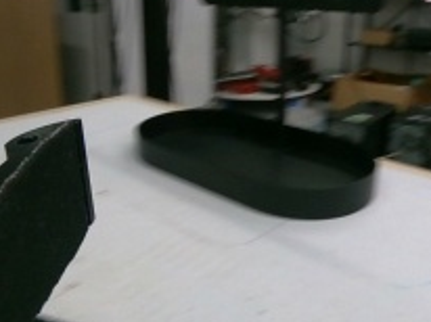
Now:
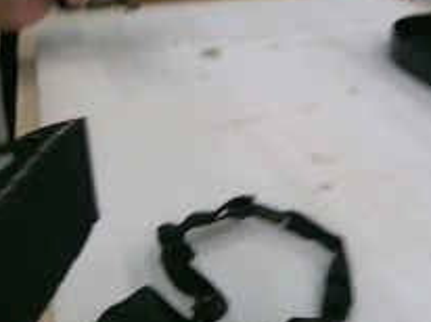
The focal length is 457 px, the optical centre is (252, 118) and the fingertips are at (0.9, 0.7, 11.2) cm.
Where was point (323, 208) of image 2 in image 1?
[68, 306]
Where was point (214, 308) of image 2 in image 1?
out of view
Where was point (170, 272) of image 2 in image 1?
out of view
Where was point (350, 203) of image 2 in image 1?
[96, 294]
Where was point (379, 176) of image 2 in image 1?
[124, 263]
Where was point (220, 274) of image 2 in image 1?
out of view
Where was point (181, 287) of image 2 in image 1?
out of view
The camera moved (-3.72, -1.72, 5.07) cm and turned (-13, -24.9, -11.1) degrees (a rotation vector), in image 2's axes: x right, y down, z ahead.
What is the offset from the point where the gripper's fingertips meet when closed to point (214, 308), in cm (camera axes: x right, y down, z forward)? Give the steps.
Match in image 1: out of view, so can't triangulate
Depth by eye ~ 19.2 cm
Right of the camera = (x - centre x) * depth / focal length = (214 - 252) * 19.2 / 457 = -1.6 cm
Down from the camera = (y - centre y) * depth / focal length = (308 - 118) * 19.2 / 457 = 8.0 cm
From the fingertips = (right, down, depth) - fingertips = (-1.6, 8.0, 19.2) - (0.9, 0.7, 11.2) = (-2.5, 7.3, 8.0) cm
Between the fingers? no
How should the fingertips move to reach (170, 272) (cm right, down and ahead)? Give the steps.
Match in image 1: out of view, so can't triangulate
Depth by eye ~ 21.2 cm
Right of the camera = (x - centre x) * depth / focal length = (170 - 252) * 21.2 / 457 = -3.8 cm
Down from the camera = (y - centre y) * depth / focal length = (272 - 118) * 21.2 / 457 = 7.1 cm
From the fingertips = (right, down, depth) - fingertips = (-3.8, 7.1, 21.2) - (0.9, 0.7, 11.2) = (-4.7, 6.4, 10.0) cm
Between the fingers? no
